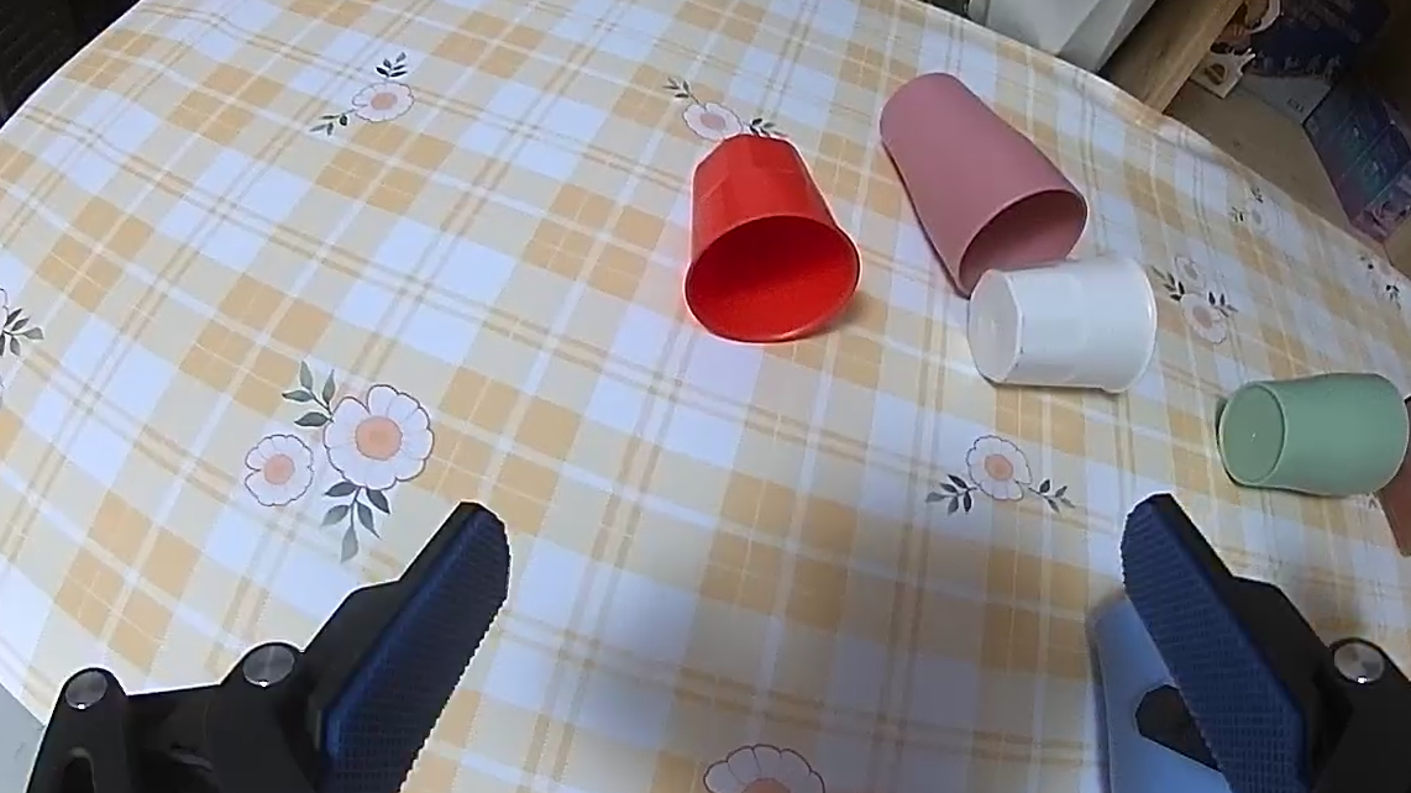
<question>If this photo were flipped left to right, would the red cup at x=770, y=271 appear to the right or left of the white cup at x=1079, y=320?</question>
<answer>right</answer>
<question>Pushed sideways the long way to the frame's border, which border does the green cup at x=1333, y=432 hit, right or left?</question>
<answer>left</answer>
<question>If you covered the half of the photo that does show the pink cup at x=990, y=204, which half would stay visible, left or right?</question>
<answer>left</answer>
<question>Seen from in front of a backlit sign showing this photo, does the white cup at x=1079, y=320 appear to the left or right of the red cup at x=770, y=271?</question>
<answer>right</answer>
